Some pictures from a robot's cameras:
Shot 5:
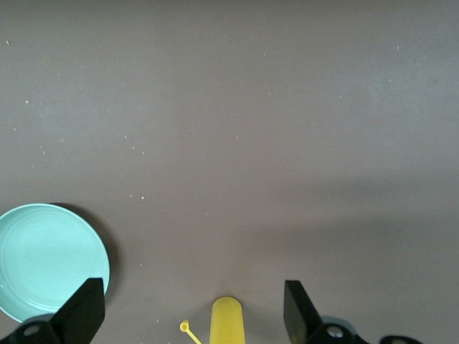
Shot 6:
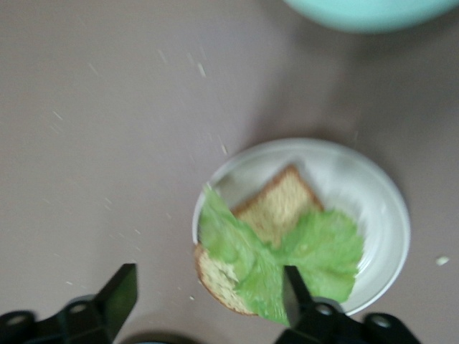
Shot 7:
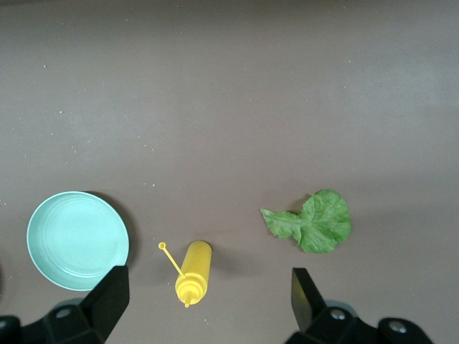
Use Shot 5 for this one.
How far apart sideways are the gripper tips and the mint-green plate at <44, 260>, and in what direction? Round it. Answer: 26 centimeters left
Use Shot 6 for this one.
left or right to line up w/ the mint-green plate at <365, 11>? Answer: right
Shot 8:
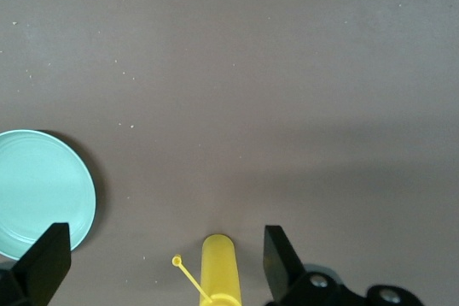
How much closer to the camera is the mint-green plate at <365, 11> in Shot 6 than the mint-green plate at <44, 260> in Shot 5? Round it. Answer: 28 centimeters
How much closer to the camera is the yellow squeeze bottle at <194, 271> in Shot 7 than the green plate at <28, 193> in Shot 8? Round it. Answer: 8 centimeters
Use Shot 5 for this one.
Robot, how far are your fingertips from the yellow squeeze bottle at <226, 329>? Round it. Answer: 28 centimeters
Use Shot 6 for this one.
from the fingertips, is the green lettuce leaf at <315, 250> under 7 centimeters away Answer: no
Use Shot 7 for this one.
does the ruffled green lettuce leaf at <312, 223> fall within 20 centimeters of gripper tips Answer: no
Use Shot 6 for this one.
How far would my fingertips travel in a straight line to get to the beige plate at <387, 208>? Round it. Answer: 18 centimeters
